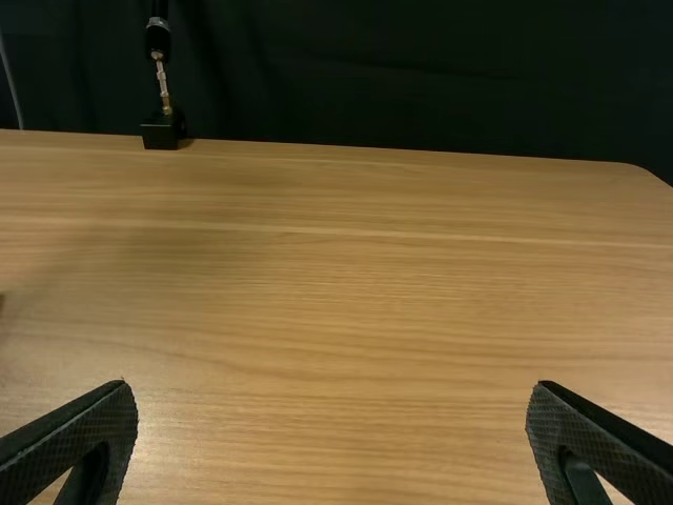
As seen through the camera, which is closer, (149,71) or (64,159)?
(64,159)

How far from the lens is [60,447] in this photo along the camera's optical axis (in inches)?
2.77

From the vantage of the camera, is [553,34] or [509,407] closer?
[509,407]

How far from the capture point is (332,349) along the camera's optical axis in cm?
29.4

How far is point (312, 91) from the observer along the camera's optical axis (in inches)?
26.30

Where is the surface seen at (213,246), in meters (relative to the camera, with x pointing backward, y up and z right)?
(-0.388, 0.007, -0.110)

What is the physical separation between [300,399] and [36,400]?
0.16m

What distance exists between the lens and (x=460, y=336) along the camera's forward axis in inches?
12.21

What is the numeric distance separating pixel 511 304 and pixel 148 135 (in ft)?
1.63

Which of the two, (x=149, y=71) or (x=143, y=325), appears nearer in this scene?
(x=143, y=325)

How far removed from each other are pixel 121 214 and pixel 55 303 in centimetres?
13.6

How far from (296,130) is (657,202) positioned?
53.4 cm

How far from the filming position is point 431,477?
22.4 centimetres

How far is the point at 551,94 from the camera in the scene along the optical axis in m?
0.64

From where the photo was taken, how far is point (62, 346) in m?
0.28

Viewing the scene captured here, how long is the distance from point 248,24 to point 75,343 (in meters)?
0.54

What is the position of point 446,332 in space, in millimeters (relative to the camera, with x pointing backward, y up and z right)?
(-313, -60, 89)

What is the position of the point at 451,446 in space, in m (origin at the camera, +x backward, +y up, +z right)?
(-0.239, -0.113, 0.072)

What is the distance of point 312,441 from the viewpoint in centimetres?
23.7

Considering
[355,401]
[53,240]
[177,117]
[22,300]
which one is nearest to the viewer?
[355,401]

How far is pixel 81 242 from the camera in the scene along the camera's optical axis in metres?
0.38

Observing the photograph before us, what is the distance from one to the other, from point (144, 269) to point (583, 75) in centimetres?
67.2

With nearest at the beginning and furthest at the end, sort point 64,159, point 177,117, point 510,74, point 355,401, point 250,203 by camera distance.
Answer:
point 355,401 < point 250,203 < point 64,159 < point 177,117 < point 510,74
